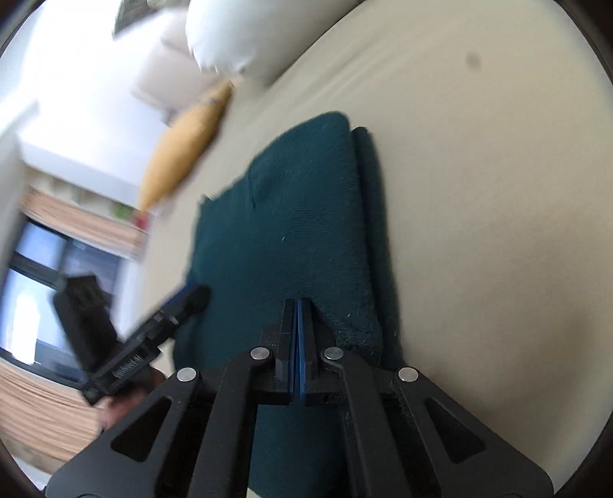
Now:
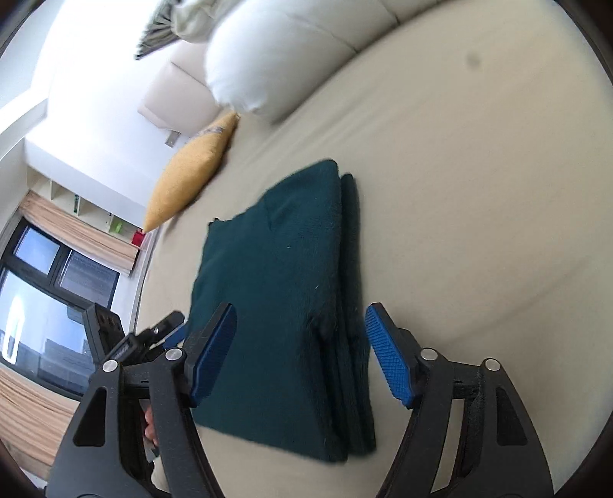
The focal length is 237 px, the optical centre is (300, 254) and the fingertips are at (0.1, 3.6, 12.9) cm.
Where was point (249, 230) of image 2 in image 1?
[237, 206]
